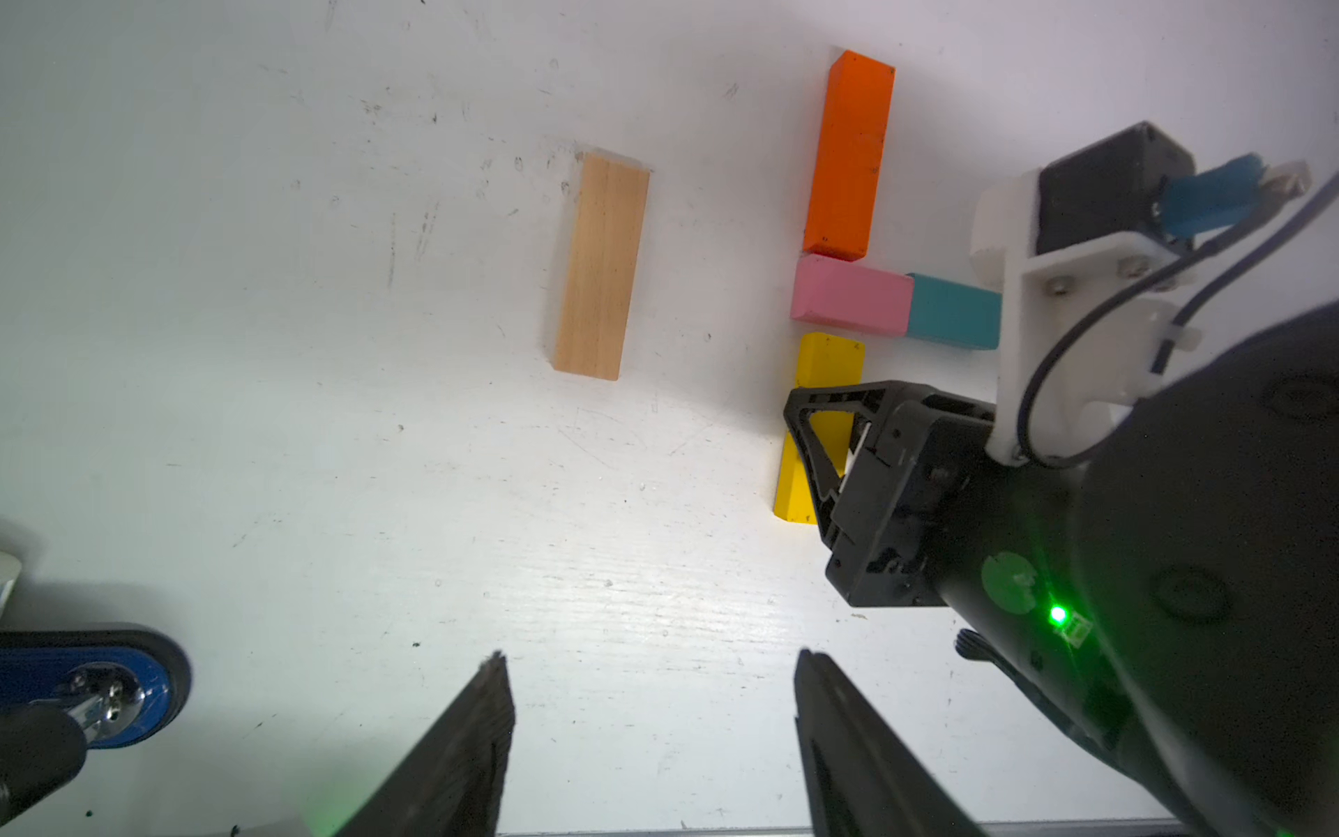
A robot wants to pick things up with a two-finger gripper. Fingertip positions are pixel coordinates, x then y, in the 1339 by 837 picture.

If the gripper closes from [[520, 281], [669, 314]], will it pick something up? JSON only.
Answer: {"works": true}

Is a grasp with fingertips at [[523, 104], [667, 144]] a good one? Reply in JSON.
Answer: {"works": false, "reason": "misses"}

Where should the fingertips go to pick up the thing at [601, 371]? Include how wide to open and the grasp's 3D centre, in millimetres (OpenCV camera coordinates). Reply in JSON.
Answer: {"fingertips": [[544, 260], [655, 287]], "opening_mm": 51, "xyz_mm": [-29, -59, 214]}

